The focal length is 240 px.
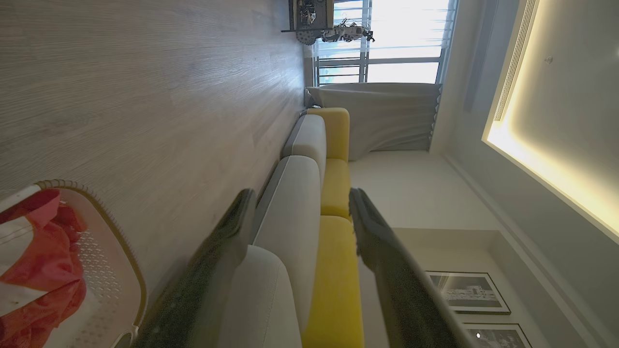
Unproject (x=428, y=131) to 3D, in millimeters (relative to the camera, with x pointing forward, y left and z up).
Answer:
(3797, -1956, 570)

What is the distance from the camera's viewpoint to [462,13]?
309.8 cm

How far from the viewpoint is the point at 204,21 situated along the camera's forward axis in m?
0.852

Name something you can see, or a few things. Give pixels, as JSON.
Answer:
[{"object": "clothing", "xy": [39, 270]}]

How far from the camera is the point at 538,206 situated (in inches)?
88.96

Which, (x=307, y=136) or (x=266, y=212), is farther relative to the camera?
(x=307, y=136)

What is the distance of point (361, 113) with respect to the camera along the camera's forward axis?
347.9cm

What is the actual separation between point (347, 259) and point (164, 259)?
1280 millimetres

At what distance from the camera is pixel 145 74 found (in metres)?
0.589

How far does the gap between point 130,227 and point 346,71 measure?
142.91 inches

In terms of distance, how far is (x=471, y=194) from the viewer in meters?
2.924

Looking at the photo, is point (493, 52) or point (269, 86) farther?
point (493, 52)

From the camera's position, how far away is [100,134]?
0.473 meters

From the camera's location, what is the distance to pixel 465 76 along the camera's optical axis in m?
3.445

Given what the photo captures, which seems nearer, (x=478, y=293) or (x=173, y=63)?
(x=173, y=63)

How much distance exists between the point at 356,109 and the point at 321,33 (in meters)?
1.130

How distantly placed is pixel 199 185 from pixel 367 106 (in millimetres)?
3057

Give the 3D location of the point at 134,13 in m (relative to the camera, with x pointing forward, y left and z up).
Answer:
(0.547, 0.414, 0.367)
